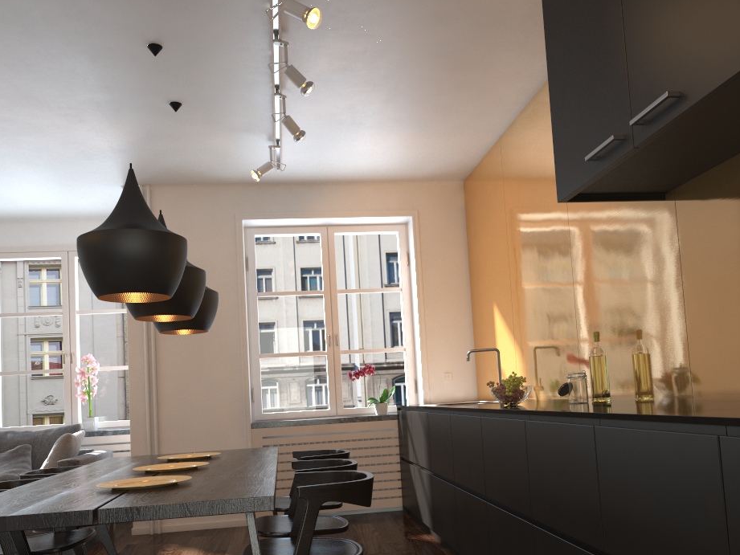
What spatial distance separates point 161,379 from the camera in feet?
18.6

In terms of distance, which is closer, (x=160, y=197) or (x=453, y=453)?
(x=453, y=453)

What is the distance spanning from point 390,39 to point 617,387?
2.10 meters

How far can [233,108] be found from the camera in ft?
14.8

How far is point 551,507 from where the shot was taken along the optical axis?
2.47 meters

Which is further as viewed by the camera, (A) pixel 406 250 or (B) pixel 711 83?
(A) pixel 406 250

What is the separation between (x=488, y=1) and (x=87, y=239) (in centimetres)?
212

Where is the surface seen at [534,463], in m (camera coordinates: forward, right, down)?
(2.64, 0.63, 0.71)

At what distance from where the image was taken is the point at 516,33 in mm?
3759

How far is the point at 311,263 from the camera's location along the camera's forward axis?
57.8 meters

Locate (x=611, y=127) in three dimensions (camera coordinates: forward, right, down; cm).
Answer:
(249, 83, -52)

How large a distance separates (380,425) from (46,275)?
2332 inches

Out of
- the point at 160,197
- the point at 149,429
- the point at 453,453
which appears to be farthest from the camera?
the point at 160,197

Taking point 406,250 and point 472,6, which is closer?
point 472,6

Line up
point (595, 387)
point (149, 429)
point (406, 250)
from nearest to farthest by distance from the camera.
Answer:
1. point (595, 387)
2. point (149, 429)
3. point (406, 250)

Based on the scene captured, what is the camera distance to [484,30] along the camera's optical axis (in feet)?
12.2

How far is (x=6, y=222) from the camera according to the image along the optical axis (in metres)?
6.66

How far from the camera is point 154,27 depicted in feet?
11.6

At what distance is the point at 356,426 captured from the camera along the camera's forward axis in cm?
578

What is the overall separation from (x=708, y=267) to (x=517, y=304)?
87.7 inches

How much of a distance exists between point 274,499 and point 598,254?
222cm

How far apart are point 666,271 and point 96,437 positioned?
4990 mm

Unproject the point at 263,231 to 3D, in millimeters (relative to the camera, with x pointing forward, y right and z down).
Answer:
(6209, -921, -390)
